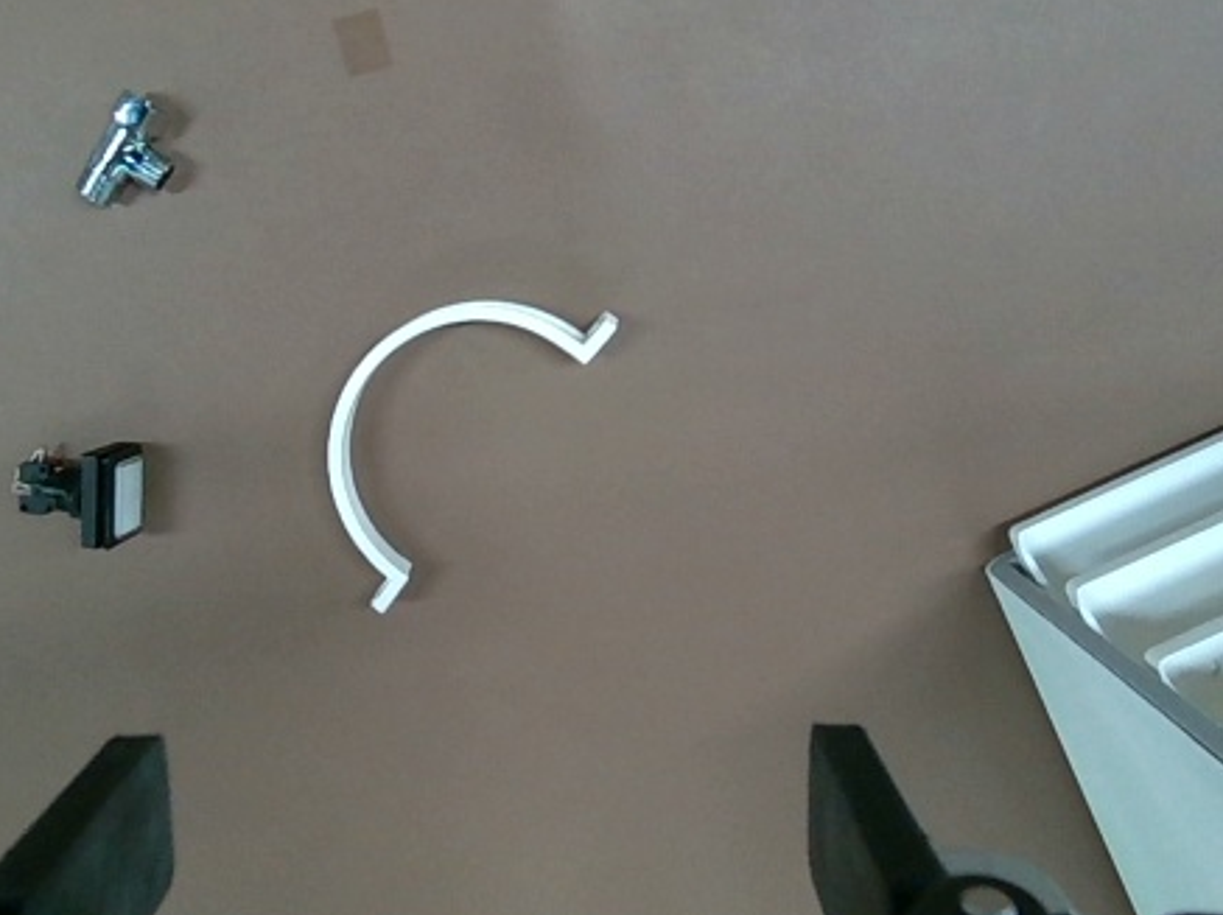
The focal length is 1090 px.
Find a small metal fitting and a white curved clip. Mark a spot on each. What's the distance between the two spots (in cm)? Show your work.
Small metal fitting: pixel (121, 160), depth ≈ 54.8 cm
White curved clip: pixel (493, 314), depth ≈ 56.8 cm
Difference across the image ≈ 20.3 cm
Depth difference = 56.8 - 54.8 = 2.0 cm
Straight-line distance = sqrt(difference across the image^2 + depth difference^2) = sqrt(20.3^2 + 2.0^2) = 20.4 cm
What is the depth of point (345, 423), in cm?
57.0
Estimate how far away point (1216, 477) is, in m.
0.580
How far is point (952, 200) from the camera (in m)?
0.574
